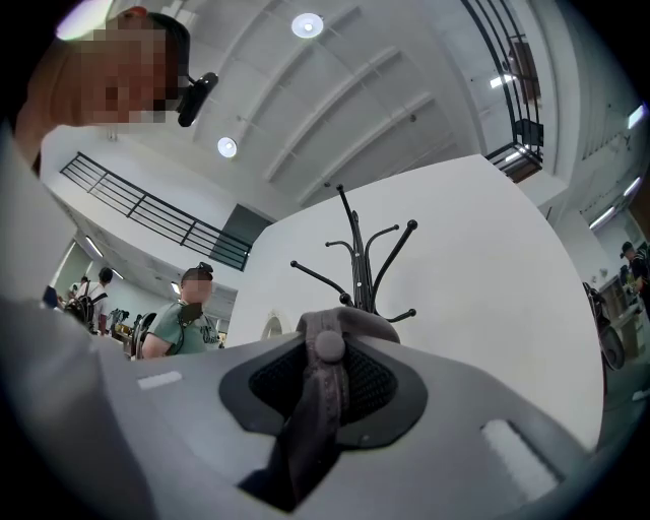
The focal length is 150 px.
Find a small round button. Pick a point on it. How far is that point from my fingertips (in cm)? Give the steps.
Where the fingertips would meet: at (317, 331), depth ≈ 10.7 cm
Small round button: at (330, 346), depth ≈ 7.2 cm
Ahead = object depth - fingertip depth = 7.2 - 10.7 = -3.5 cm
Right of the fingertips ≈ 0.9 cm
Down from the fingertips ≈ -0.8 cm
Straight-line distance = √(ahead² + right² + down²) = √((-3.5)² + 0.9² + (-0.8)²) = 3.7 cm
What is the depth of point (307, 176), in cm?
478.8
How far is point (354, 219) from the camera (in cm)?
48.5
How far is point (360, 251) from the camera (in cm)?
44.8
